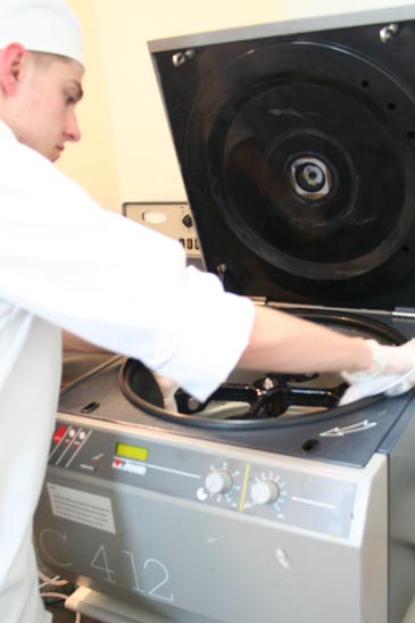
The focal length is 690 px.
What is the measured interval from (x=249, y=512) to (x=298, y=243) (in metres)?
0.68

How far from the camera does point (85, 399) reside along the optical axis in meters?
1.22

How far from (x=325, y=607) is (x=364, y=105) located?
81 centimetres

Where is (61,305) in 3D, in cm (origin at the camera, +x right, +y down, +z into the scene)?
(-17, -1, 81)

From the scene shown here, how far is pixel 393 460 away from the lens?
2.97 ft

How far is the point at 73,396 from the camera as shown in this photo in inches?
49.1

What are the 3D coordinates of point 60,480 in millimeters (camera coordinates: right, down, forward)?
(-238, 274, 1104)

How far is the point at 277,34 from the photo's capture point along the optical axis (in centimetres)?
115

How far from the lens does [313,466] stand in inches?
35.0

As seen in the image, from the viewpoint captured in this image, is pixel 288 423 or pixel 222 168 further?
pixel 222 168

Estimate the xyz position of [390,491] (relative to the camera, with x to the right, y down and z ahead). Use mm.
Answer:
(240, 237, 897)

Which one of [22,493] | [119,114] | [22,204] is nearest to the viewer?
[22,204]

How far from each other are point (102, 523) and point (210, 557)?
0.20 metres

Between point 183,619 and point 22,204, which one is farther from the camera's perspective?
point 183,619

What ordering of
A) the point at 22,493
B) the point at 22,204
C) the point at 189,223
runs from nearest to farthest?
the point at 22,204, the point at 22,493, the point at 189,223

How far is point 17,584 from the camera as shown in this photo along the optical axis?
102cm

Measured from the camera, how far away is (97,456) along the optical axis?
3.51ft

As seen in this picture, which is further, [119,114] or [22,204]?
[119,114]

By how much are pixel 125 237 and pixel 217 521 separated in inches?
15.7

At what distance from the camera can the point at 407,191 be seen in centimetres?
123

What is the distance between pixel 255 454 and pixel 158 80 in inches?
30.0

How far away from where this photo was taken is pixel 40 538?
120 centimetres

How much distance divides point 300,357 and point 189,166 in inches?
25.8
